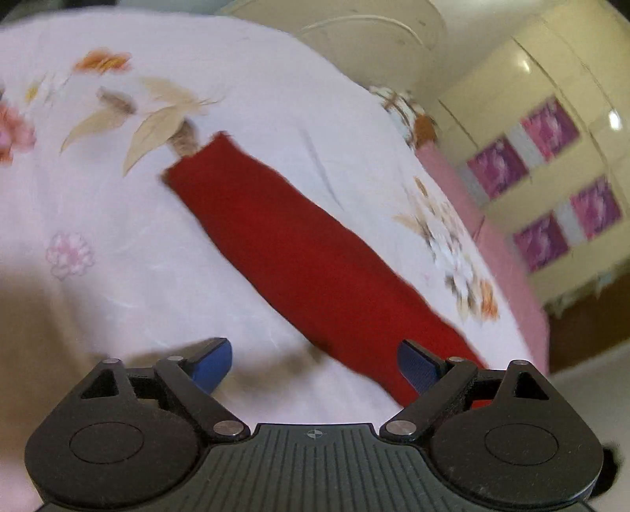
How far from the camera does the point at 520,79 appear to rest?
4.987 ft

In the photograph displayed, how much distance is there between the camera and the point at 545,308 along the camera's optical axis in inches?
94.34

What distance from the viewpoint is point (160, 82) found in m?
0.169

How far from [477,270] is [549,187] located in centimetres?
226.8

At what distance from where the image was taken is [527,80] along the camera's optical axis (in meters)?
1.484

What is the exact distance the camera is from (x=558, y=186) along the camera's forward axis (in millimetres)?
1689

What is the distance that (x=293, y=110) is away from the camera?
10.32 inches

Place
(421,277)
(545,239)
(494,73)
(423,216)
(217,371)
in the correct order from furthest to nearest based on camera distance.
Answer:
(545,239) > (494,73) > (423,216) > (421,277) > (217,371)

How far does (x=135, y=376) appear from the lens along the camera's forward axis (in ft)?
0.258

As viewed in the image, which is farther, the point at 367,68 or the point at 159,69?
the point at 367,68

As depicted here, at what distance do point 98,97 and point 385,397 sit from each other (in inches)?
10.79

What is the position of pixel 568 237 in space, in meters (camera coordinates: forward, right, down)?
(1.774, 2.110, -0.295)

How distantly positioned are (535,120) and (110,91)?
261.3 centimetres

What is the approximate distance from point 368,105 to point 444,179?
1.340 m

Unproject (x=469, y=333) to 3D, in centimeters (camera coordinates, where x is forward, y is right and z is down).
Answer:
(28.3, 16.5, 6.6)

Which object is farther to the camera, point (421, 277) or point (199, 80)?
point (421, 277)

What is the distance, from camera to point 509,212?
205.6 cm

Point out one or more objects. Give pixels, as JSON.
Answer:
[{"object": "long sleeve", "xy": [299, 256]}]
